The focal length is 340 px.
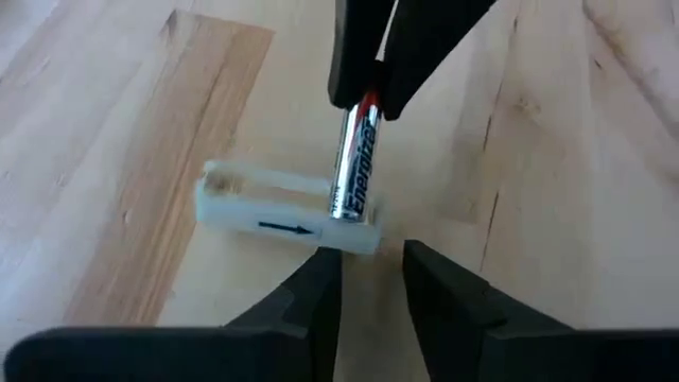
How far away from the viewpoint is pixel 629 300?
0.11 m

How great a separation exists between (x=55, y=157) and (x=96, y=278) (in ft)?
0.16

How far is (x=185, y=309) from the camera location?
3.99 inches

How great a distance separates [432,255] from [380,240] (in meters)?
0.03

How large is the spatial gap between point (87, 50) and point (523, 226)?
180mm

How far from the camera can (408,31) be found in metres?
0.08

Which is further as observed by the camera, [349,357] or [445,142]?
[445,142]

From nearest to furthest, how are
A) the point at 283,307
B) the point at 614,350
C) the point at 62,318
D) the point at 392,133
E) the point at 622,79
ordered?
the point at 614,350, the point at 283,307, the point at 62,318, the point at 392,133, the point at 622,79

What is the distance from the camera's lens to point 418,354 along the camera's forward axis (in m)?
0.10

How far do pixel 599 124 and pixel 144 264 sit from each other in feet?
0.59

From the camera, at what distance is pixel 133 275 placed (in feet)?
0.34

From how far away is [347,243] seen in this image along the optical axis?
0.303 ft

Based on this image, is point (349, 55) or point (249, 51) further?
point (249, 51)

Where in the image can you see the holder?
(282, 207)

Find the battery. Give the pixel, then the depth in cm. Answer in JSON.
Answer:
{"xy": [355, 159], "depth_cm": 8.9}

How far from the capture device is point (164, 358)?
36 mm

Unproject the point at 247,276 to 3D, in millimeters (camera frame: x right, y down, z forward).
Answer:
(-29, 26, 106)

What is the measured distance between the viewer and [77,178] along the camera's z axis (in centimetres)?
11.5

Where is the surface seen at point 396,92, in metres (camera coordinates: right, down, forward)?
(0.014, -0.026, 0.087)
